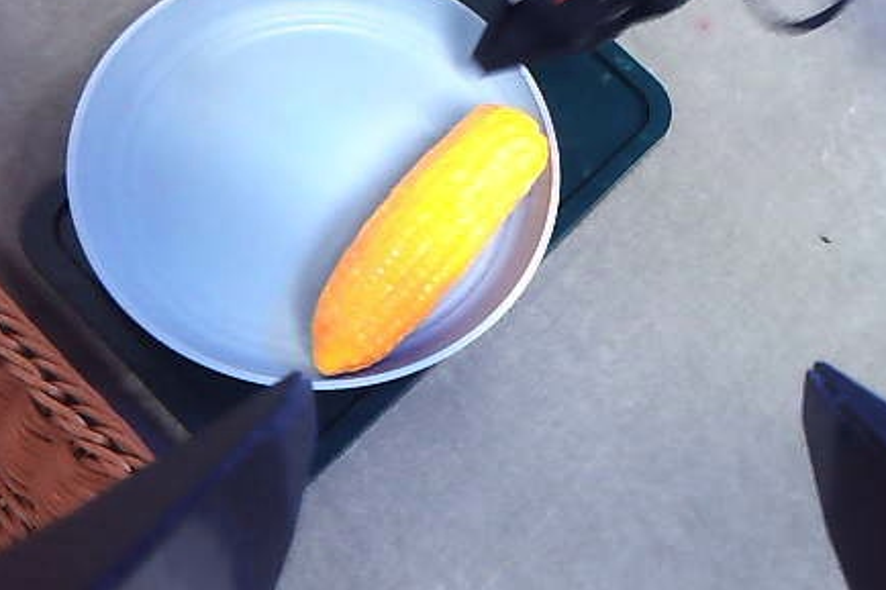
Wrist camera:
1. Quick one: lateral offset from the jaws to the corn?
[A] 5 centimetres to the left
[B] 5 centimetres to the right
A
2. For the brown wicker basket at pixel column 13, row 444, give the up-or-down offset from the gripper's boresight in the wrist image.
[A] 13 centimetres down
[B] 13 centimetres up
A
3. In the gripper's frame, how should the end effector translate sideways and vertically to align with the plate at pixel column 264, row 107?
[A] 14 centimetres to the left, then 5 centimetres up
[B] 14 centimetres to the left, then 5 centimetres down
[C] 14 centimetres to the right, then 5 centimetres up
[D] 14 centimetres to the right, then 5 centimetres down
B
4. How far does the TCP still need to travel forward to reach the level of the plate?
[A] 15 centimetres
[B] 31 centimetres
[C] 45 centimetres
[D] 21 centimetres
B
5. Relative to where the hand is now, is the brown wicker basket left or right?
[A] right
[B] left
B
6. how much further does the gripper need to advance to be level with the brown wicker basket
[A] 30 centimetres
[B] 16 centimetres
B
